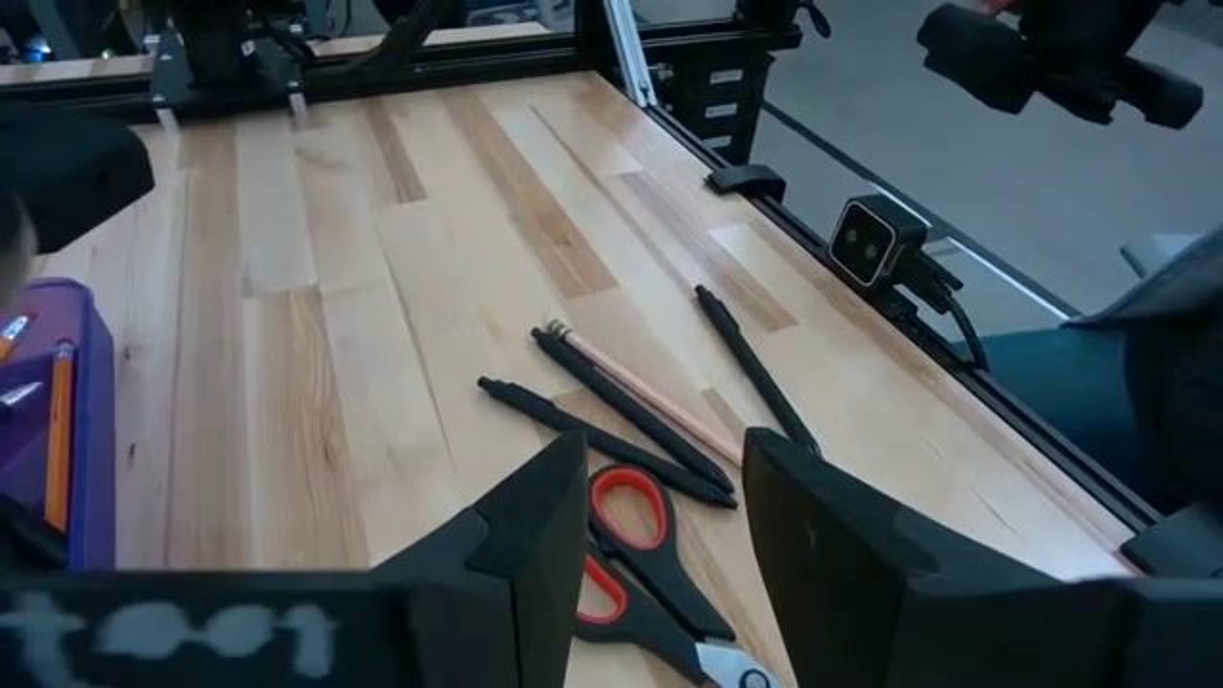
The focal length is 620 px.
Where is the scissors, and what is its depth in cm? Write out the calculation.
Position in the image: (673, 627)
Opposite edges: (586, 641), (688, 579)
Size in the image = √((688 - 586)² + (641 - 579)²) = 119 px
Physical size ≈ 4.6 cm
Depth = focal length · physical size / size in the image = 620 · 4.6 / 119 = 24.0 cm
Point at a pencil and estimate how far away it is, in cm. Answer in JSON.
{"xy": [62, 369], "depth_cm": 31.0}
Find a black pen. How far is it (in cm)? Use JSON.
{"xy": [555, 346], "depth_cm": 34.7}
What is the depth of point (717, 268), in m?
0.42
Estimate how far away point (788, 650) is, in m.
0.09
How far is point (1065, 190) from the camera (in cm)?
226.7
